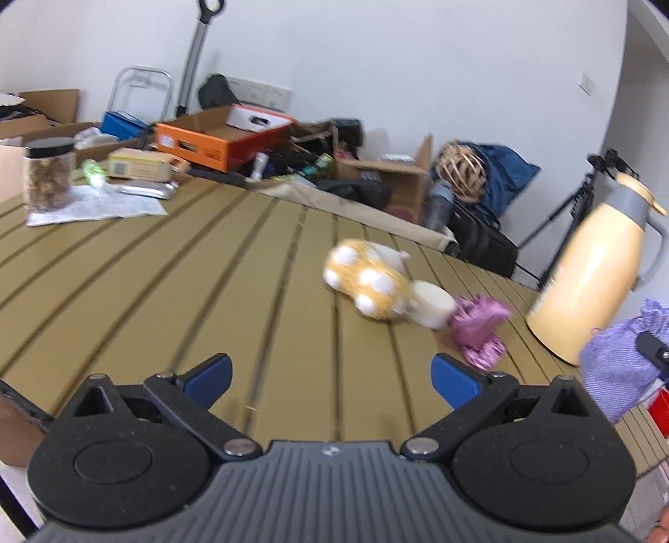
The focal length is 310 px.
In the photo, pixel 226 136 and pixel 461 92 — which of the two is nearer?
pixel 226 136

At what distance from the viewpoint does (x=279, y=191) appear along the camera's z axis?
628mm

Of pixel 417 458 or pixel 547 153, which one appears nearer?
pixel 417 458

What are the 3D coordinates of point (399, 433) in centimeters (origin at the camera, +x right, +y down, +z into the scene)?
(5.0, 11.6, 20.8)

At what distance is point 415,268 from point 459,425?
462 millimetres

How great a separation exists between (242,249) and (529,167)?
41.39 inches

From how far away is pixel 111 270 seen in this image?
10.01 inches

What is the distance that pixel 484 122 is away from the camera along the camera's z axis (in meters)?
1.024

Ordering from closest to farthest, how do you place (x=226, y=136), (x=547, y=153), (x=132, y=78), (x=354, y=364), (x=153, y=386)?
(x=153, y=386) < (x=354, y=364) < (x=226, y=136) < (x=132, y=78) < (x=547, y=153)

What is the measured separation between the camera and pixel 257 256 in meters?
0.377

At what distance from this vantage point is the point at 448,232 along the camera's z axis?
2.406 ft

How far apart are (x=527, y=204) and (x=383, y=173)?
84.6 centimetres

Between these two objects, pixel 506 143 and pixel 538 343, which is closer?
pixel 538 343

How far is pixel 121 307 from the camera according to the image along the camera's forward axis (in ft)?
0.727

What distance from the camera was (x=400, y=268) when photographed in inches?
15.62

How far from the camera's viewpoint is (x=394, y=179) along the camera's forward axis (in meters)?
0.759

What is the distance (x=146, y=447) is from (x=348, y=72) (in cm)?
120.1

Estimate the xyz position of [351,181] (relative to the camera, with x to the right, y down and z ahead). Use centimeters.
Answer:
(4.1, -21.0, 65.3)

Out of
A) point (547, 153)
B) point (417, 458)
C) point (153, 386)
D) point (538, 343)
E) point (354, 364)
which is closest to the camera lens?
point (417, 458)

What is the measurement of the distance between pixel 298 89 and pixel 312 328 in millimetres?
1019

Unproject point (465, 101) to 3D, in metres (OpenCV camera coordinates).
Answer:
(0.514, -0.687, 0.990)

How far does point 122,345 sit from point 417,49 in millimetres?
1246

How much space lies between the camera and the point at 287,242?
438 millimetres
